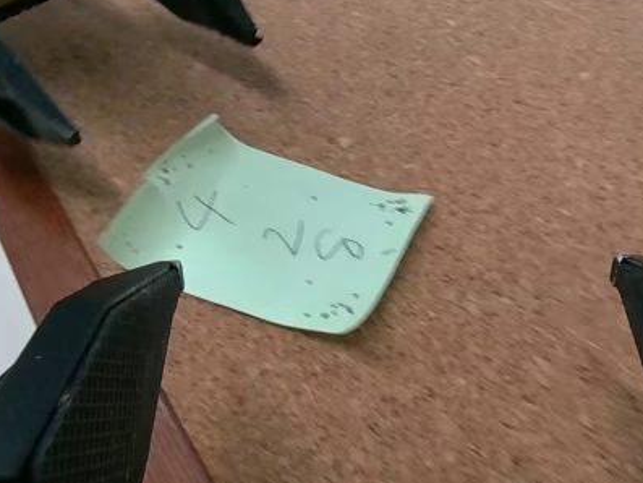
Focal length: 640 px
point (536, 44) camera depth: 21.6 cm
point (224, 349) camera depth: 14.4 cm
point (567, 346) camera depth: 13.8 cm
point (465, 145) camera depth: 18.4 cm
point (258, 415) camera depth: 13.3 cm
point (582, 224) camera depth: 16.1 cm
